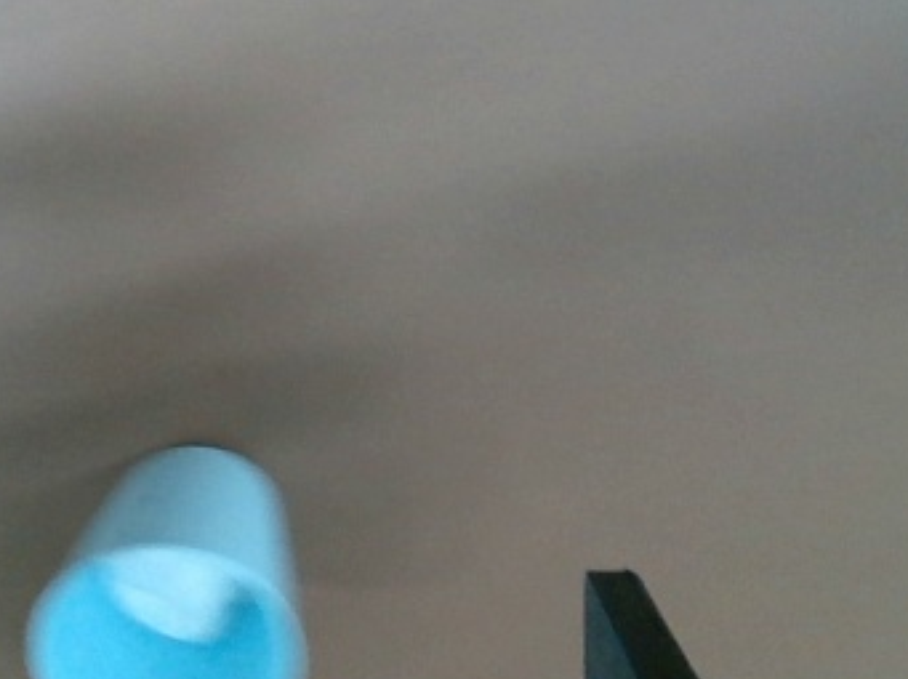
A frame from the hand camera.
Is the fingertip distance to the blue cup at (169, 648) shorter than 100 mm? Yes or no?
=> No
